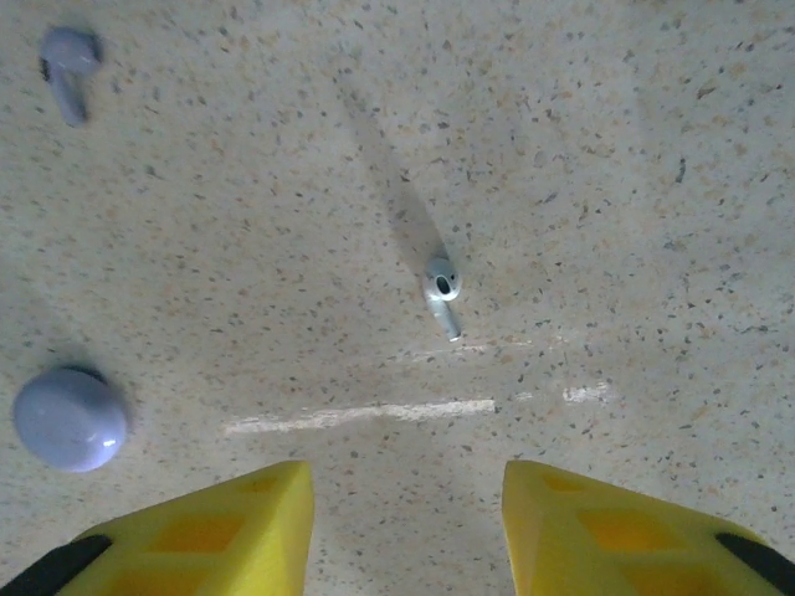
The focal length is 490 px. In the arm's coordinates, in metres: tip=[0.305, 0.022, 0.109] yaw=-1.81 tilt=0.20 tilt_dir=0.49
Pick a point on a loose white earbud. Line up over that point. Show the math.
Loose white earbud: at (440, 292)
Spot straight below the gripper: (438, 317)
Gap right in the picture ≈ 0.001 m
Gap up in the picture ≈ 0.013 m
Picture right, in the arm's axes = (cos(yaw), sin(yaw)) = (cos(-1.81), sin(-1.81)) = (-0.237, -0.972)
Picture up, in the arm's axes = (-sin(yaw), cos(yaw)) = (0.972, -0.237)
Move = gap right × picture right + gap up × picture up = 0.001 × (-0.237, -0.972) + 0.013 × (0.972, -0.237) = (0.012, -0.004) m
Target = tip + move = (0.305, 0.022) + (0.012, -0.004) = (0.317, 0.018) m
Length of the move = √(0.012² + (-0.004)²) = 0.013 m
Lined up already (within 0.02 m)? 0.013 < 0.02, so yes
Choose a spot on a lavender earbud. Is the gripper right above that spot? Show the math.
Lavender earbud: at (65, 62)
Spot straight below the gripper: (438, 317)
Gap right in the picture ≈ -0.130 m
Gap up in the picture ≈ 0.092 m
Picture right, in the arm's axes = (cos(yaw), sin(yaw)) = (cos(-1.81), sin(-1.81)) = (-0.237, -0.972)
Picture up, in the arm's axes = (-sin(yaw), cos(yaw)) = (0.972, -0.237)
Move = gap right × picture right + gap up × picture up = -0.130 × (-0.237, -0.972) + 0.092 × (0.972, -0.237) = (0.120, 0.105) m
Target = tip + move = (0.305, 0.022) + (0.120, 0.105) = (0.425, 0.127) m
Length of the move = √(0.120² + 0.105²) = 0.159 m
Lined up (within 0.02 m)? 0.159 ≥ 0.02, so no
